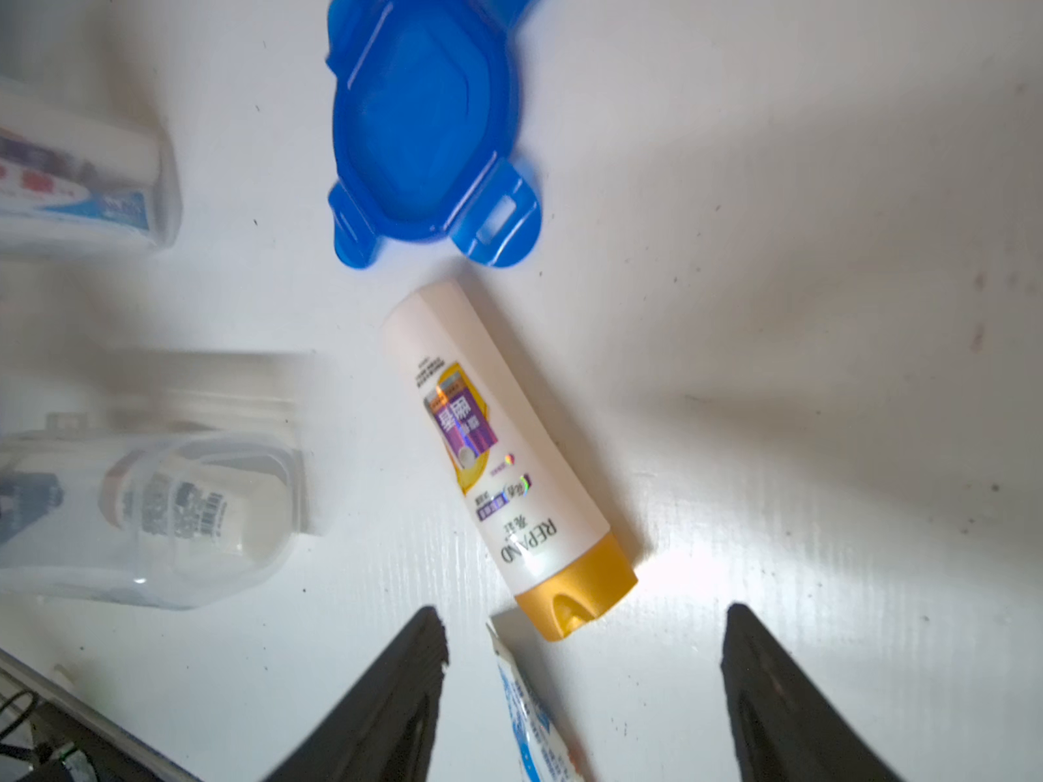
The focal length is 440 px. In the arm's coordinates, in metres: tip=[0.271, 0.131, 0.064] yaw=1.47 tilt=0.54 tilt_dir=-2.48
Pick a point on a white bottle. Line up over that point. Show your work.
White bottle: pixel (545, 533)
Spot straight below the gripper: (645, 527)
Error right in the image ~ -0.026 m
Error up in the image ~ 0.002 m
Image right, in the arm's axes = (cos(yaw), sin(yaw)) = (cos(1.47), sin(1.47)) = (0.101, 0.995)
Image up, in the arm's axes = (-sin(yaw), cos(yaw)) = (-0.995, 0.101)
Move = error right * image right + error up * image up = -0.026 * (0.101, 0.995) + 0.002 * (-0.995, 0.101) = (-0.005, -0.026) m
Target = tip + move = (0.271, 0.131) + (-0.005, -0.026) = (0.266, 0.105) m
Length of the move = sqrt((-0.005)**2 + (-0.026)**2) = 0.026 m
Lined up to begin with (within 0.02 m)? 0.026 >= 0.02, so no
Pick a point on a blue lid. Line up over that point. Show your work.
Blue lid: pixel (419, 60)
Spot straight below the gripper: (645, 527)
Error right in the image ~ -0.083 m
Error up in the image ~ 0.152 m
Image right, in the arm's axes = (cos(yaw), sin(yaw)) = (cos(1.47), sin(1.47)) = (0.101, 0.995)
Image up, in the arm's axes = (-sin(yaw), cos(yaw)) = (-0.995, 0.101)
Move = error right * image right + error up * image up = -0.083 * (0.101, 0.995) + 0.152 * (-0.995, 0.101) = (-0.160, -0.067) m
Target = tip + move = (0.271, 0.131) + (-0.160, -0.067) = (0.111, 0.064) m
Length of the move = sqrt((-0.160)**2 + (-0.067)**2) = 0.173 m
Lined up to begin with (within 0.02 m)? 0.173 >= 0.02, so no
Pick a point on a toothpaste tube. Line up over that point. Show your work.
Toothpaste tube: pixel (541, 745)
Spot straight below the gripper: (645, 527)
Error right in the image ~ -0.038 m
Error up in the image ~ -0.084 m
Image right, in the arm's axes = (cos(yaw), sin(yaw)) = (cos(1.47), sin(1.47)) = (0.101, 0.995)
Image up, in the arm's axes = (-sin(yaw), cos(yaw)) = (-0.995, 0.101)
Move = error right * image right + error up * image up = -0.038 * (0.101, 0.995) + (-0.084) * (-0.995, 0.101) = (0.080, -0.046) m
Target = tip + move = (0.271, 0.131) + (0.080, -0.046) = (0.351, 0.085) m
Length of the move = sqrt(0.080**2 + (-0.046)**2) = 0.092 m
Lined up to begin with (within 0.02 m)? 0.092 >= 0.02, so no
